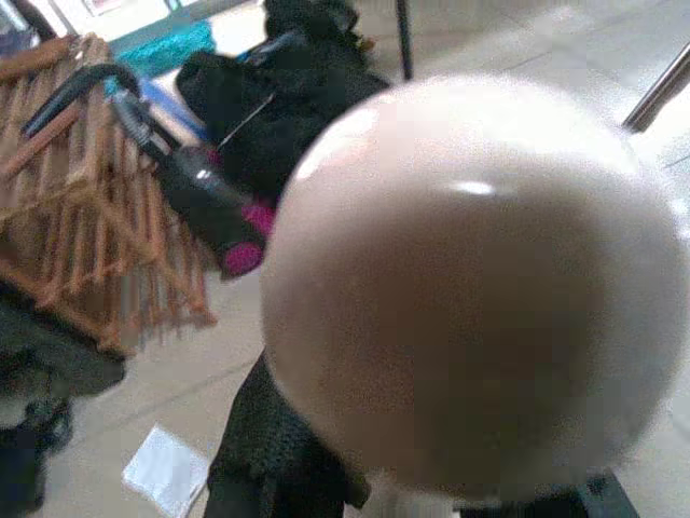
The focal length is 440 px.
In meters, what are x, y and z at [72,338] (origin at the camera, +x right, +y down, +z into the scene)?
(-0.525, 0.152, 0.828)

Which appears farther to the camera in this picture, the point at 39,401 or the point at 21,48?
the point at 21,48

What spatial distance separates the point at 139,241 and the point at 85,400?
1.441 ft

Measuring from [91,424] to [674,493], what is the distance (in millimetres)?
1041

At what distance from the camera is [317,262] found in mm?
55

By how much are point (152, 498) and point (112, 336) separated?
12.89 inches

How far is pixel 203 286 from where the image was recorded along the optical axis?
1034 millimetres

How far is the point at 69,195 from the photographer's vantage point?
2.087 feet

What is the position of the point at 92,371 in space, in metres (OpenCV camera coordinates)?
(-0.525, 0.232, 0.890)

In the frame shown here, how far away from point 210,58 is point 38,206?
49.4cm

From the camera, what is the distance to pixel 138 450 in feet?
2.789

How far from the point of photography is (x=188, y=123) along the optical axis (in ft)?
2.957

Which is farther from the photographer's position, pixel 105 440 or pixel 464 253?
pixel 105 440

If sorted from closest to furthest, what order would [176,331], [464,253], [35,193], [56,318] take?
[464,253], [35,193], [56,318], [176,331]

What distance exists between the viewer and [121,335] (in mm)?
946

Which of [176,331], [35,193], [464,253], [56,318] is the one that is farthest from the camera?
[176,331]

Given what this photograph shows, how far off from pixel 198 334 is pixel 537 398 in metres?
1.001

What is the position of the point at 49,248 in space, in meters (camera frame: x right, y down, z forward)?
(-0.573, -0.018, 0.831)

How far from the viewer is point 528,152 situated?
52mm

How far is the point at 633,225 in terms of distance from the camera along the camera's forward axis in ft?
0.174

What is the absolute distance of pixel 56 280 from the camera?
78.9cm

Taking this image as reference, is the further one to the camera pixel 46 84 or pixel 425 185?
pixel 46 84

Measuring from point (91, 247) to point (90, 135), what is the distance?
242mm
